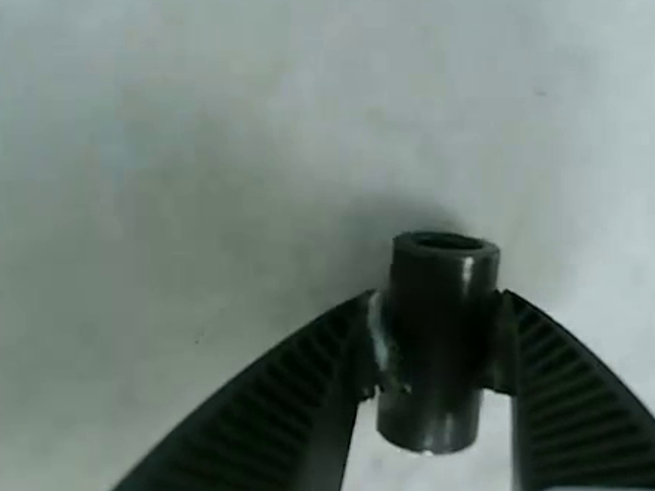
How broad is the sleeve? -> The span of the sleeve from edge to edge is 23 mm.
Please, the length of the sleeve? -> End to end, the sleeve spans about 43 mm.
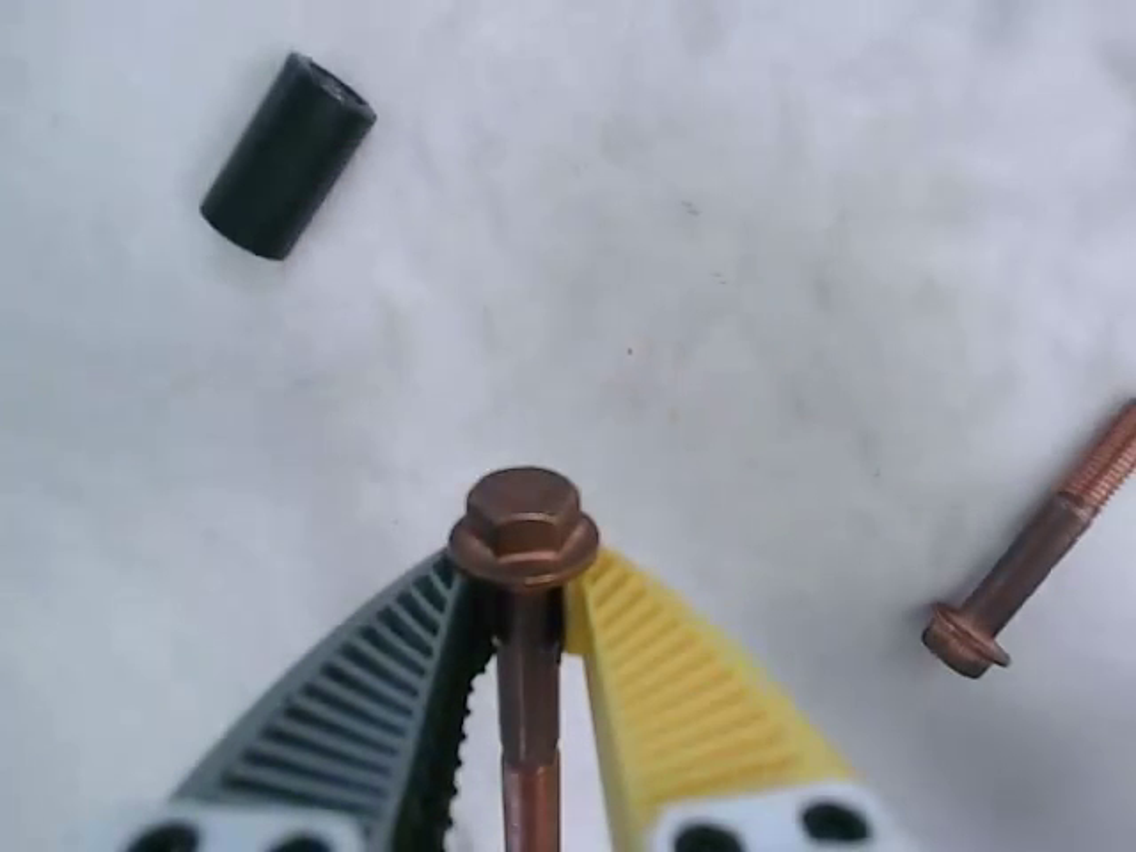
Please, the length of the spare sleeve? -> End to end, the spare sleeve spans about 41 mm.
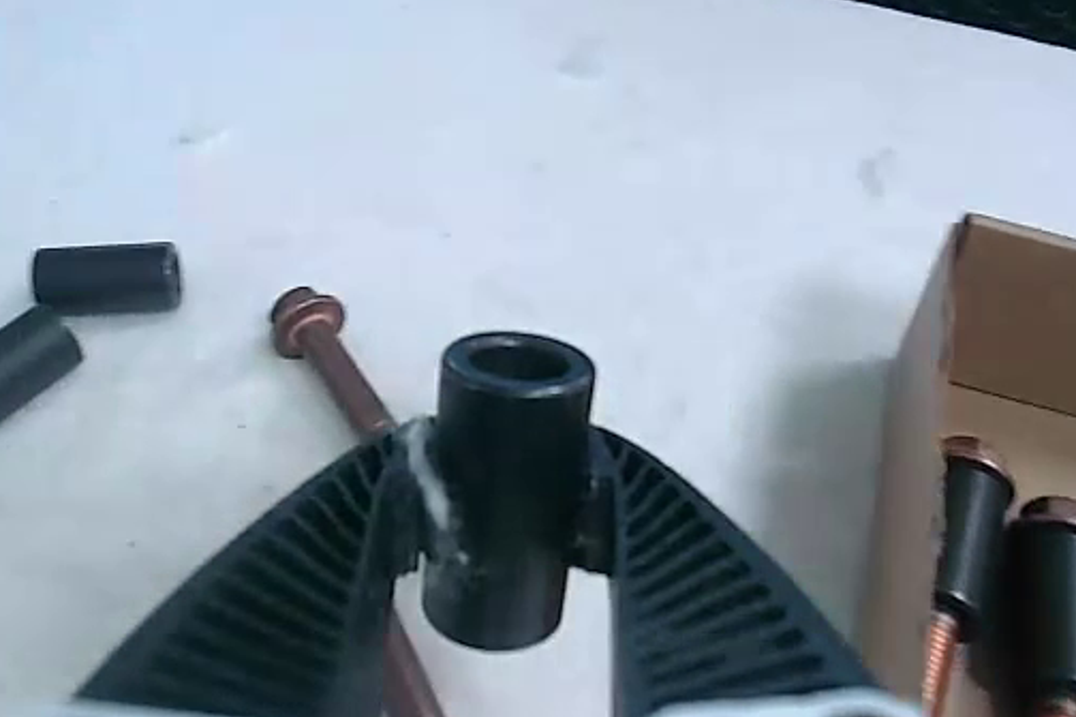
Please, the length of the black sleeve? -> End to end, the black sleeve spans about 42 mm.
